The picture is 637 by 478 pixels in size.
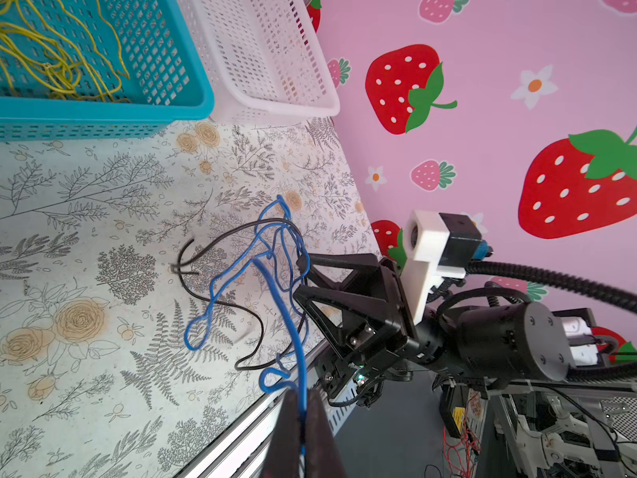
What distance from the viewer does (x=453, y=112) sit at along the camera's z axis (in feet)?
1.958

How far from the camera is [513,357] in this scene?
21.1cm

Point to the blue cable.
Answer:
[213,290]

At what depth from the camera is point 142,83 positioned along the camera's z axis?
0.340 m

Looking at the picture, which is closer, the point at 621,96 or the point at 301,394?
the point at 301,394

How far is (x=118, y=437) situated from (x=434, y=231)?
1.113ft

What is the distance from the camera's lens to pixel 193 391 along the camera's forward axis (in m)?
0.302

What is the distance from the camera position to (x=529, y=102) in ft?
1.721

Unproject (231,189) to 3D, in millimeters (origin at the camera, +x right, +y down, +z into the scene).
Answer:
(-140, -71, 418)

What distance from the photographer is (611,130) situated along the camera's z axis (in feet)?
1.560

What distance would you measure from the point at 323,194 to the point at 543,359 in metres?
0.448

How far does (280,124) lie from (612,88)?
1.792ft

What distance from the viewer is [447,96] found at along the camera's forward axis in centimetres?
59.6

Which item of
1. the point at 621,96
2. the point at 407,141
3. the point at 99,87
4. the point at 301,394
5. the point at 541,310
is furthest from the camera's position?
the point at 407,141

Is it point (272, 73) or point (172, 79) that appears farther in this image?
point (272, 73)

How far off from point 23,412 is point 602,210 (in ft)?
2.699

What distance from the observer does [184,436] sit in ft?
0.928

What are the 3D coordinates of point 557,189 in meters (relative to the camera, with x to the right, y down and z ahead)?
(0.442, -0.085, 0.530)
